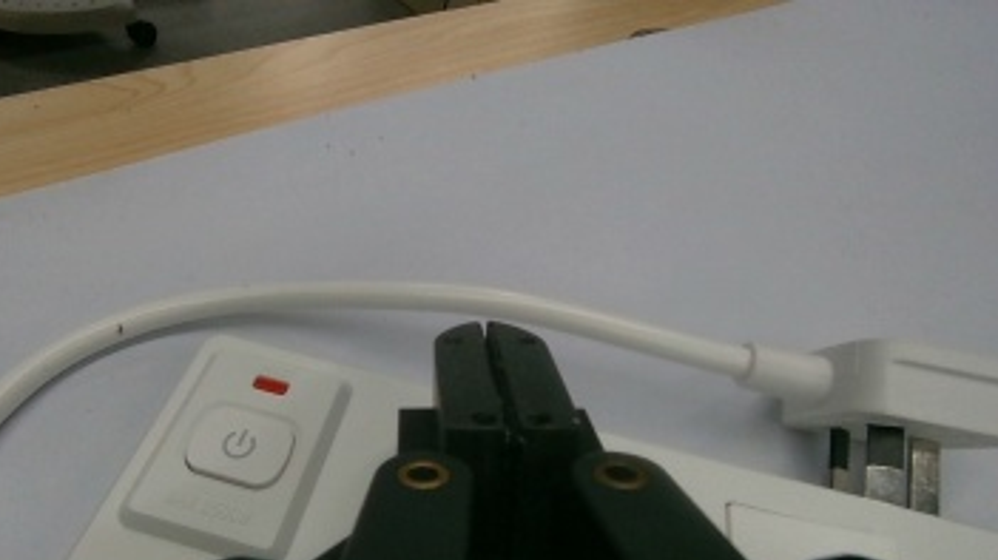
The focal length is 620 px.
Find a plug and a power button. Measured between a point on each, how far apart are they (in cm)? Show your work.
Plug: at (916, 399), depth ≈ 12.2 cm
Power button: at (243, 442), depth ≈ 10.9 cm
Offset in the image plane ≈ 13.1 cm
Depth offset = 12.2 - 10.9 = 1.3 cm
Distance = √(offset in the image plane² + depth offset²) = √(13.1² + 1.3²) = 13.2 cm
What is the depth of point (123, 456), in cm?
13.5
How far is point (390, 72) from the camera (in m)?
0.29
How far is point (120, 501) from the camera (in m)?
0.10
